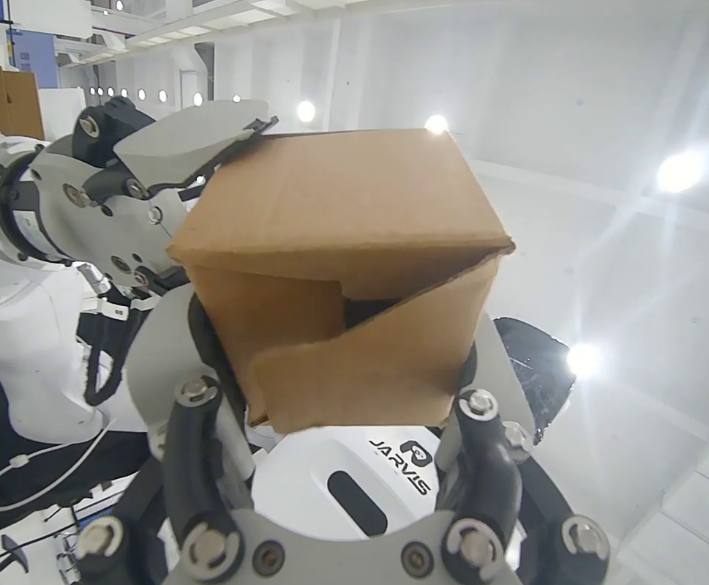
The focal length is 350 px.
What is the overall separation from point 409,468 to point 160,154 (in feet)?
1.06

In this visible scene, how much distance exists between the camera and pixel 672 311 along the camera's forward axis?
379.9 centimetres

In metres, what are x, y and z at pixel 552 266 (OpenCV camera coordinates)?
(2.566, -0.333, 4.564)

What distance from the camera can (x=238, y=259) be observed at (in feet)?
0.27

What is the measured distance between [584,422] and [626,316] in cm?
138.9

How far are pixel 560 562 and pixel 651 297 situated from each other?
5.19 m

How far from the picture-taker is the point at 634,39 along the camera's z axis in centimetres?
401.0

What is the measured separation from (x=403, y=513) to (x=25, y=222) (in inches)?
13.24

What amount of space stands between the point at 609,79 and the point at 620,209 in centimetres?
159.5

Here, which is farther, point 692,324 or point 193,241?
point 692,324

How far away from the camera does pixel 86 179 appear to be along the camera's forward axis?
0.486 feet

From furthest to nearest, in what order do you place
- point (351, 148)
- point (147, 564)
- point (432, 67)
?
point (432, 67) > point (351, 148) > point (147, 564)

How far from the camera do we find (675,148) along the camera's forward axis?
157.02 inches

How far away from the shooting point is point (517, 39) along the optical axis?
4582 mm

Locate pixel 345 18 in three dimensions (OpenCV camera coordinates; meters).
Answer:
(-0.137, -4.251, 5.500)

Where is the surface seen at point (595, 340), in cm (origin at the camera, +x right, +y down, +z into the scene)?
(308.4, 61.2, 440.3)

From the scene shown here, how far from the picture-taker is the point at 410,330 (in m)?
0.10

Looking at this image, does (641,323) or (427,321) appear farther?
(641,323)

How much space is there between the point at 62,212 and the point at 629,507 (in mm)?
5523

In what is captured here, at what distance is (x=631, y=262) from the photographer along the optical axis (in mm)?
4123

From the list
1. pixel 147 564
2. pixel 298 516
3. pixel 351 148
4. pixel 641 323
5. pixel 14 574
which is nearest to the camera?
pixel 147 564

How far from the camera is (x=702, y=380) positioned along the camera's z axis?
11.322ft

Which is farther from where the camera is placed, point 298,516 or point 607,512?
point 607,512
